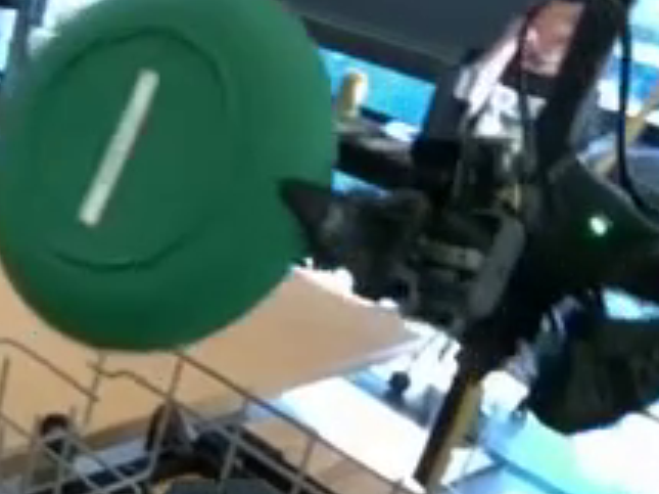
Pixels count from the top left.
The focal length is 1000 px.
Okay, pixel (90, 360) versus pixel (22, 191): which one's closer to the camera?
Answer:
Pixel (22, 191).
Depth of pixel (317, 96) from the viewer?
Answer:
0.603 meters.
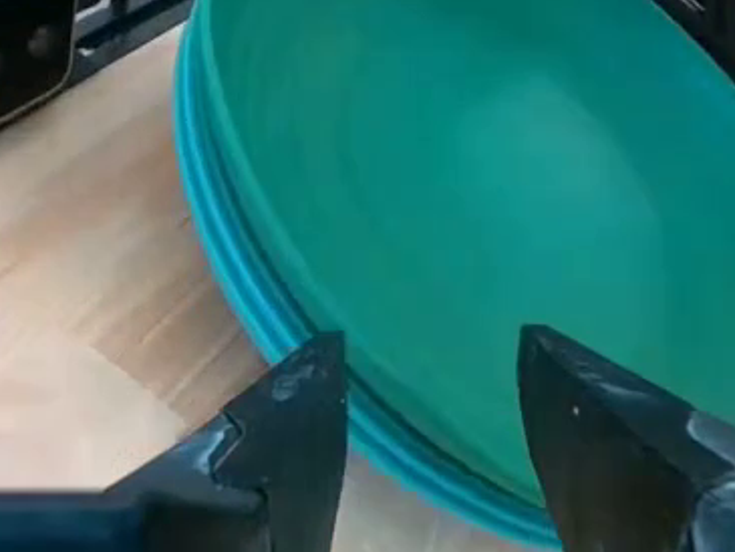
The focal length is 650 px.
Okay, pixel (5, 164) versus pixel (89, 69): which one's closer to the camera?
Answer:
Pixel (5, 164).
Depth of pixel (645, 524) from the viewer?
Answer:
0.068 meters.
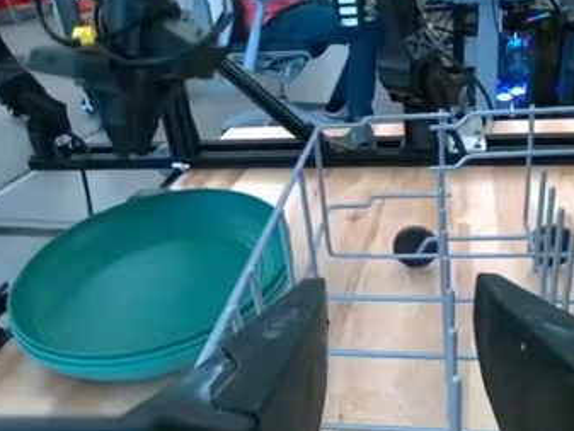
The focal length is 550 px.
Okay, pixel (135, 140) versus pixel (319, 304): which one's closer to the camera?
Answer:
Pixel (319, 304).
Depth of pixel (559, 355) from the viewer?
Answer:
0.068 meters.
